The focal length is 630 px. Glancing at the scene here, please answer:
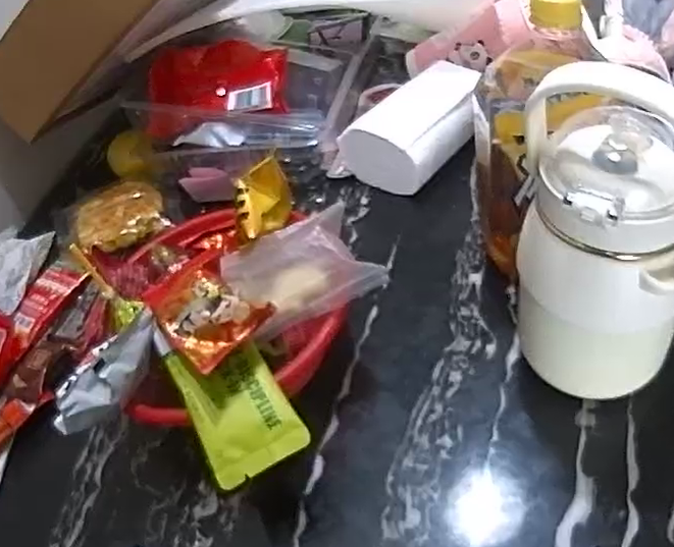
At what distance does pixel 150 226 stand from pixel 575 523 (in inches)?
16.64

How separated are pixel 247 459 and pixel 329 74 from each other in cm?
38.8

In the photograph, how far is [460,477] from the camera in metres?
0.34

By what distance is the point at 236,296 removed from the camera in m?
0.33

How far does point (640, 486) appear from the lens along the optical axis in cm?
30.8

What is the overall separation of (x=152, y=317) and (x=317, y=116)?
0.931 feet

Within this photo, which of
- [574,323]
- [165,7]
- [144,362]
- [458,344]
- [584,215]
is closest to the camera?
[584,215]

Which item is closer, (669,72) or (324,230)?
(324,230)

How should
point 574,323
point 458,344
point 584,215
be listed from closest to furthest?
point 584,215
point 574,323
point 458,344

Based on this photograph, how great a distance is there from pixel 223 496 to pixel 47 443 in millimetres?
154

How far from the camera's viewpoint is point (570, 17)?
31.3 cm

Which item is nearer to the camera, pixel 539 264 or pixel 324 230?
pixel 539 264

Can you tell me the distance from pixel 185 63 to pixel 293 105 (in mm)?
120

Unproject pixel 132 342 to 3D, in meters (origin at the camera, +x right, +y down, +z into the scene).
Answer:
(-0.113, 0.036, 0.334)

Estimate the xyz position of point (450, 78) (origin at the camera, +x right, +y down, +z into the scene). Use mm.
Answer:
(98, -176, 536)

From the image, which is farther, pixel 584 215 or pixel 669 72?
pixel 669 72

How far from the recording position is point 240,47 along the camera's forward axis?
0.58 m

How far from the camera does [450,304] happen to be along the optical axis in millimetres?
430

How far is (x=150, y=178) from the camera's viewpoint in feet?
1.93

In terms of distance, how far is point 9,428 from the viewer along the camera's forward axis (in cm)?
40.8

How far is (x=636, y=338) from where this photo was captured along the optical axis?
0.30 metres

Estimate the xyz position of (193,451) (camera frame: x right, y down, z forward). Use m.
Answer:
(-0.093, 0.112, 0.383)

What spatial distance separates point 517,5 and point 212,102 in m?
0.29
